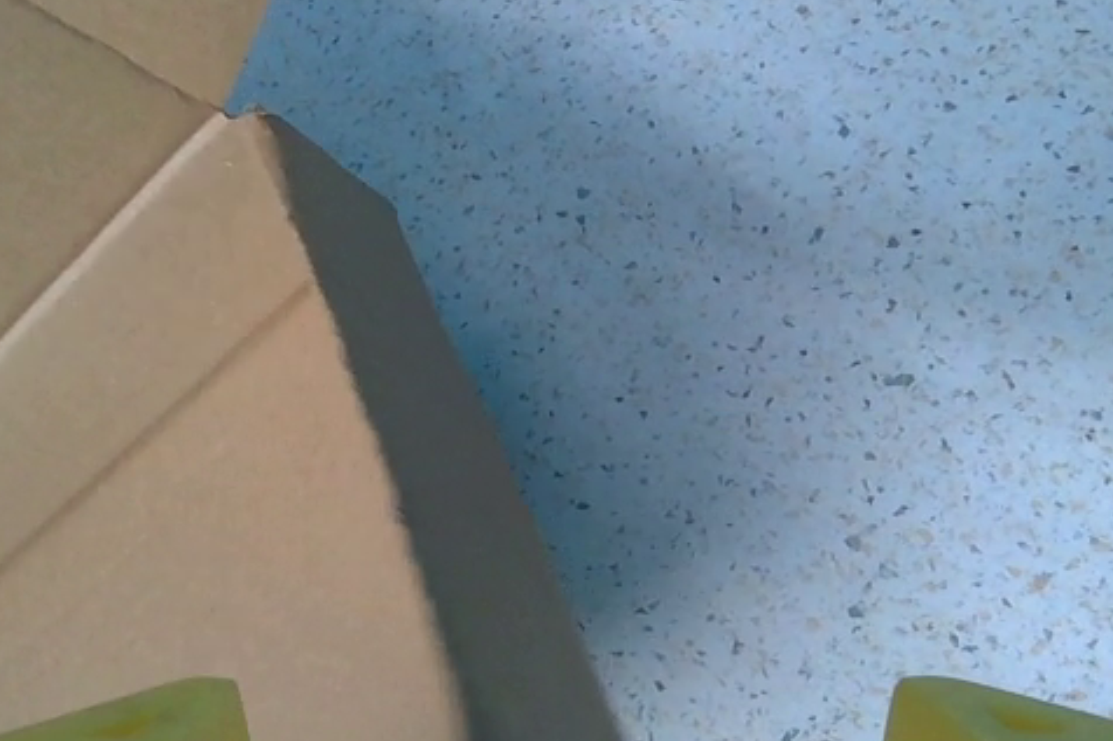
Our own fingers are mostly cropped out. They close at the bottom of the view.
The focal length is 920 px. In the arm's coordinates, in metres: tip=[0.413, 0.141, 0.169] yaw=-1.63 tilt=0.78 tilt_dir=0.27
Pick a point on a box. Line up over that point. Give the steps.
Box: pixel (143, 421)
Going straight down, the gripper lands at: (749, 667)
Error right in the image ≈ -0.172 m
Error up in the image ≈ 0.072 m
Image right, in the arm's axes = (cos(yaw), sin(yaw)) = (cos(-1.63), sin(-1.63)) = (-0.059, -0.998)
Image up, in the arm's axes = (-sin(yaw), cos(yaw)) = (0.998, -0.059)
Move = error right · image right + error up · image up = -0.172 · (-0.059, -0.998) + 0.072 · (0.998, -0.059) = (0.082, 0.167) m
Goal = tip + move = (0.413, 0.141) + (0.082, 0.167) = (0.495, 0.308) m
Length of the move = √(0.082² + 0.167²) = 0.186 m
Lined up to begin with (within 0.02 m)? 0.186 ≥ 0.02, so no
